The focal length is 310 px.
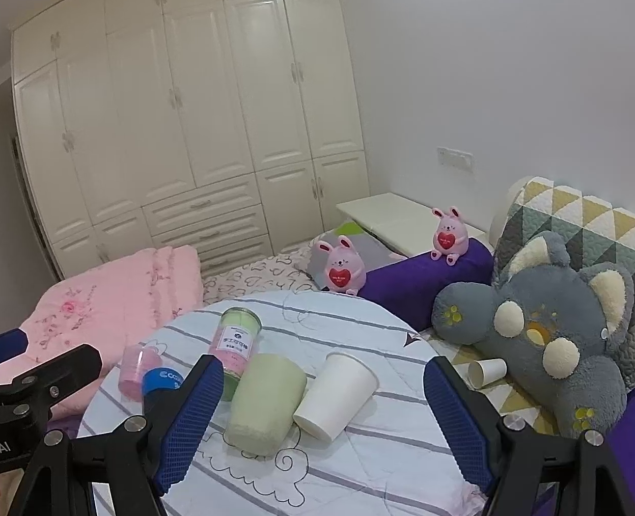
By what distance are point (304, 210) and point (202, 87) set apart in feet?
3.602

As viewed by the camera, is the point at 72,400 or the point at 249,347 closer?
the point at 249,347

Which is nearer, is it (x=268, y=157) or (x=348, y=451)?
(x=348, y=451)

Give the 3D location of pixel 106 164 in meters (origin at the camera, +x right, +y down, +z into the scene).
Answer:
(-1.346, -0.624, 1.624)

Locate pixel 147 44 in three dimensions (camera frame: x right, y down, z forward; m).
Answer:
(-1.061, -1.362, 1.416)

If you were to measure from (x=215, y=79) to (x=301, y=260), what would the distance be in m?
1.261

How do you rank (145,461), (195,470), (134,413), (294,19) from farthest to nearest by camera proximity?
1. (294,19)
2. (134,413)
3. (195,470)
4. (145,461)

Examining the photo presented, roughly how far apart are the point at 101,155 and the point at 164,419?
2143 mm

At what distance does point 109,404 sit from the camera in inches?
14.93

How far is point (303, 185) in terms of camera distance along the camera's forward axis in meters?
2.119

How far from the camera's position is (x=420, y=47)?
1.200 m

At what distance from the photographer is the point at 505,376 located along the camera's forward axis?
662 millimetres

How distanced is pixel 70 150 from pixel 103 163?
28.5cm

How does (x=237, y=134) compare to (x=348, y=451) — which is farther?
(x=237, y=134)

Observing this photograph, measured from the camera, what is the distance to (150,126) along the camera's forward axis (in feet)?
5.404

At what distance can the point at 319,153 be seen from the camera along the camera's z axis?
6.774 feet

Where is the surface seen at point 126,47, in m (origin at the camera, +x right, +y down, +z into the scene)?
(-1.196, -1.353, 1.371)

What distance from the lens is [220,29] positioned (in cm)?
153.7

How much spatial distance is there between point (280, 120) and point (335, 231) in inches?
35.95

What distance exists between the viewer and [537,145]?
831mm

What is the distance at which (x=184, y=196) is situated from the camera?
6.195ft

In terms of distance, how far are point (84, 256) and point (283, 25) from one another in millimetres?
2052

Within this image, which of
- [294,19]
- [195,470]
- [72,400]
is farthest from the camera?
[294,19]
